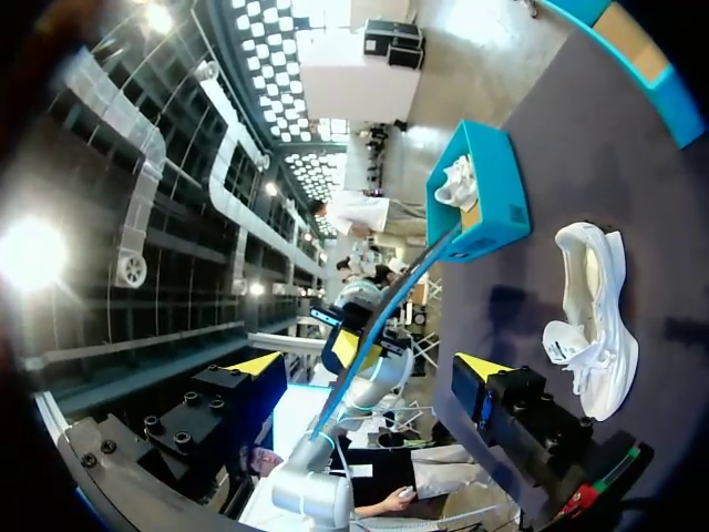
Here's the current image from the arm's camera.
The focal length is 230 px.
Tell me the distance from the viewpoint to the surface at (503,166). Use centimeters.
44.8 centimeters

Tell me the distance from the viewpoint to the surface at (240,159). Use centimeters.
525.0 centimeters

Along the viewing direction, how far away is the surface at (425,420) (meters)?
2.887 meters

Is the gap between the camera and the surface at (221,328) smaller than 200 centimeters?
No

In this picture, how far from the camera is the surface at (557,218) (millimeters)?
342 millimeters

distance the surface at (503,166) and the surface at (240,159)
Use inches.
270.3 inches

